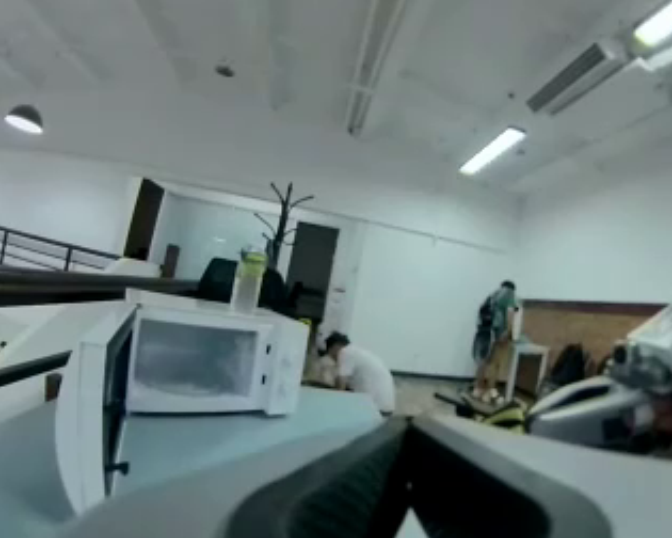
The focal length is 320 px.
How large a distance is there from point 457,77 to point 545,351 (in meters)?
3.660

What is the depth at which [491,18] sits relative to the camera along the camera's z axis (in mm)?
2064

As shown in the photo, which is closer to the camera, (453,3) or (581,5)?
(581,5)

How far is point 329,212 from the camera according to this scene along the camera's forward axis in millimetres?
4625

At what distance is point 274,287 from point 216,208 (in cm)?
522.2

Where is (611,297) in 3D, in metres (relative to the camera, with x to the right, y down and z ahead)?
(3.020, 0.352, 2.789)

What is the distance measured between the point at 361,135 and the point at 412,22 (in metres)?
2.263

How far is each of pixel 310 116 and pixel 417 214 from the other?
219.8cm

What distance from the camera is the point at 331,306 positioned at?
639.3 centimetres

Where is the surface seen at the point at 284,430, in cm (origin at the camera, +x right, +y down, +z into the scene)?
(-13.8, 41.0, 78.4)

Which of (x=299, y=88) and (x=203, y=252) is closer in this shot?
(x=299, y=88)

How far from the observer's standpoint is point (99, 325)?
0.395 meters

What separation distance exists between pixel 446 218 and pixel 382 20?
2968 mm

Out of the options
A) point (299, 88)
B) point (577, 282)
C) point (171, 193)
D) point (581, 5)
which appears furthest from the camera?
point (171, 193)

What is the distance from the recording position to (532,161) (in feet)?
12.385

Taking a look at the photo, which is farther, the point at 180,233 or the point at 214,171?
the point at 180,233

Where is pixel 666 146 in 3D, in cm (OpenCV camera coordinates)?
(329.5, -125.1, 210.0)

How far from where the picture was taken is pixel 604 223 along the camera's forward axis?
2.966 metres

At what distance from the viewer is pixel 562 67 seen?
7.294ft

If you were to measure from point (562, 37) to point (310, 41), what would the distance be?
2559mm

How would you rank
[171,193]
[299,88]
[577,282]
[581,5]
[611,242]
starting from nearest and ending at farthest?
[581,5] → [611,242] → [577,282] → [299,88] → [171,193]

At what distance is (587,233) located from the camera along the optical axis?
323.0 centimetres

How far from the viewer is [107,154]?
4433mm
